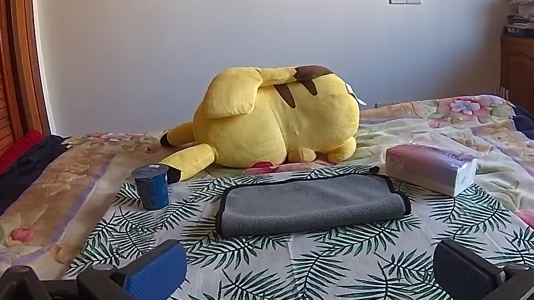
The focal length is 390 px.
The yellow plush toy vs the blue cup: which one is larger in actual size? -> The yellow plush toy
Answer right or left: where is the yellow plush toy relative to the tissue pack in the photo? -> Left
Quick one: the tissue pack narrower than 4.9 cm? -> No
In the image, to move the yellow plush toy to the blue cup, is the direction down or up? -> Down
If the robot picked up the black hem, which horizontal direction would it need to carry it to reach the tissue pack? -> Right
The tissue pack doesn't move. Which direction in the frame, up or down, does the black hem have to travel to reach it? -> Up
